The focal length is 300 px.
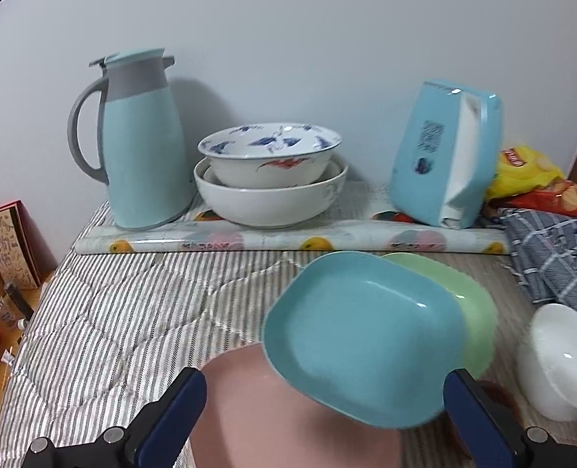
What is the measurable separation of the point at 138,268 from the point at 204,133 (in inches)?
9.65

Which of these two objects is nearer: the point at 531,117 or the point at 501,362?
the point at 501,362

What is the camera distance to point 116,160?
1.113ft

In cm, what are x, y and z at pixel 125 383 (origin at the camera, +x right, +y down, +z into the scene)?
(-15.5, 12.7, 22.4)

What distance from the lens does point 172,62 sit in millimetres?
360

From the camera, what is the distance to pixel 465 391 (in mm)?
80

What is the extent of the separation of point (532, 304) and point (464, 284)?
0.126m

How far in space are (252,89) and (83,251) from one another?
34.0 cm

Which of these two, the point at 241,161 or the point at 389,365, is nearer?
the point at 389,365

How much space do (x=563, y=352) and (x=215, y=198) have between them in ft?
1.380

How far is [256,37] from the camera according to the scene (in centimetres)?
38.9

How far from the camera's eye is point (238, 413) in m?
0.201

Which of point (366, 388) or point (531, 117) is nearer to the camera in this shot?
point (366, 388)

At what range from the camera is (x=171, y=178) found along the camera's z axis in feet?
1.287

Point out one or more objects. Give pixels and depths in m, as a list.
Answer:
- pink plate (281, 462): 0.171 m

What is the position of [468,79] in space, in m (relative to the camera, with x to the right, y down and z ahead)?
(0.293, -0.287, 0.409)

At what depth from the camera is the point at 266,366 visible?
22.3 cm

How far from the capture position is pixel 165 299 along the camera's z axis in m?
0.303
